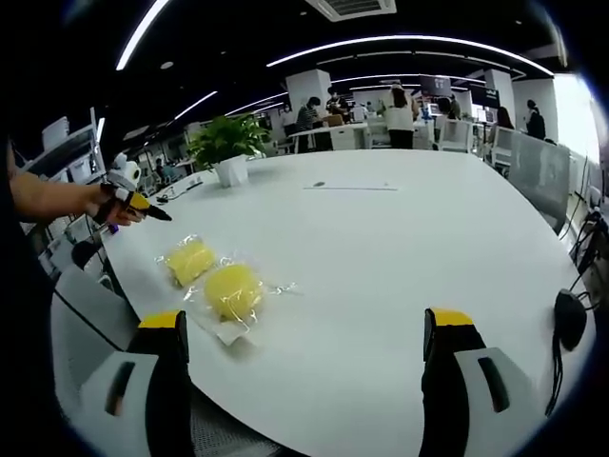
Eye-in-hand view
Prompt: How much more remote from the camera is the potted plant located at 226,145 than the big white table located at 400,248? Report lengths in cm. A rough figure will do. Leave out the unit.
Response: 44

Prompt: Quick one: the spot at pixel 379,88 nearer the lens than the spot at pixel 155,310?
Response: No

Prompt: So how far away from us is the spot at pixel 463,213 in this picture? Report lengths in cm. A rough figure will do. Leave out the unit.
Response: 34

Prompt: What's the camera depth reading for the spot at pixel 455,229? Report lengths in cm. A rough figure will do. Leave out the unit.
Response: 30

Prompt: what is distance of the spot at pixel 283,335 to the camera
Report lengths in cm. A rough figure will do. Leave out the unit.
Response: 21

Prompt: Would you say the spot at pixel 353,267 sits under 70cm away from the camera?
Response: Yes

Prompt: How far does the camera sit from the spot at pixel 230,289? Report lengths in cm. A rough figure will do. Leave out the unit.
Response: 24

